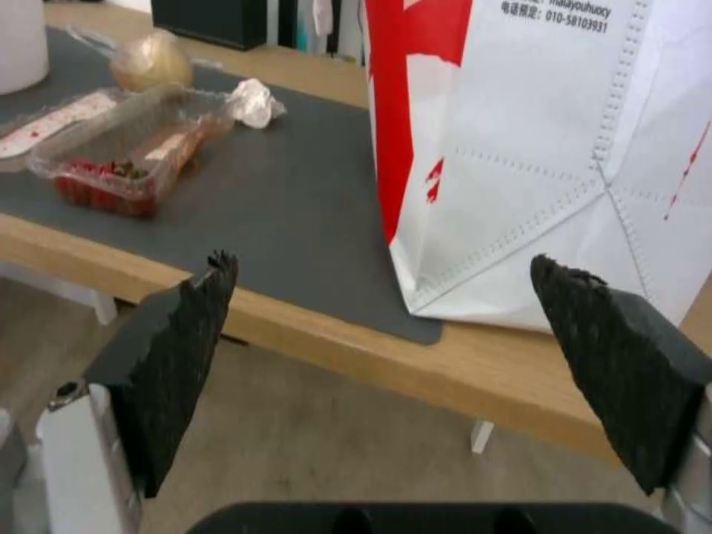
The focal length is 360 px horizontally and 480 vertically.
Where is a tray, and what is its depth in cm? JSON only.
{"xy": [154, 130], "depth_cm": 39.6}
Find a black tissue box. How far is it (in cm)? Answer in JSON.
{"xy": [228, 23], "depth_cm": 71.5}
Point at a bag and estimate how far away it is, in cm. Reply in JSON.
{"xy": [540, 127], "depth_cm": 20.7}
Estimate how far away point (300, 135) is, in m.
0.468
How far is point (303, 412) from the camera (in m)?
1.093
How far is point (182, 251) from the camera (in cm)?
28.0
